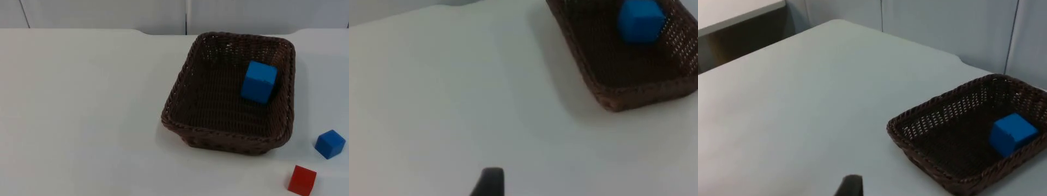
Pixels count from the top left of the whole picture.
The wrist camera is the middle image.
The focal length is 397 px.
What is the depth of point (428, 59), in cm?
65.5
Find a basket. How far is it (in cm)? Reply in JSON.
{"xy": [575, 47], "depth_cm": 55.8}
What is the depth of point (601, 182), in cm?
47.8
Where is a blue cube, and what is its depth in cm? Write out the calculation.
Location: (642, 19)
Edge pixels: (617, 21), (665, 21)
Span in pixels = 665 - 617 = 48 px
Real span ≈ 7.3 cm
Distance from the camera = focal length · real span / span in pixels = 397 · 7.3 / 48 = 60.4 cm
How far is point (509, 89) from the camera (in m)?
0.599
